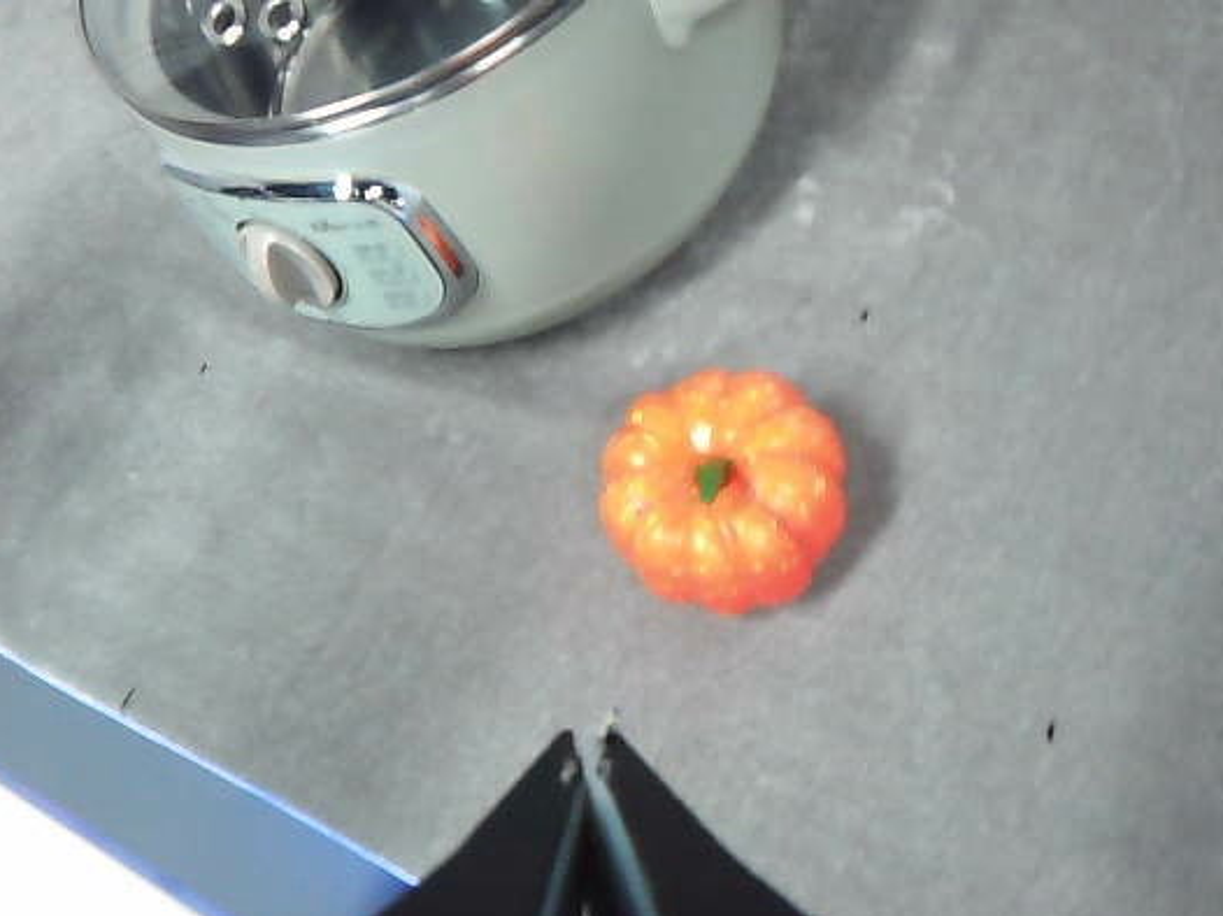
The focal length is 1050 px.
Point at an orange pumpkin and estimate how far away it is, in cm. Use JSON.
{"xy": [721, 498], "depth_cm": 32.5}
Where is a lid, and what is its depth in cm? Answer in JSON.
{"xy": [240, 70], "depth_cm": 45.1}
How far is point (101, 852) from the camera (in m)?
0.41
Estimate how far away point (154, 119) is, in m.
0.35
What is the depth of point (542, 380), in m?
0.43
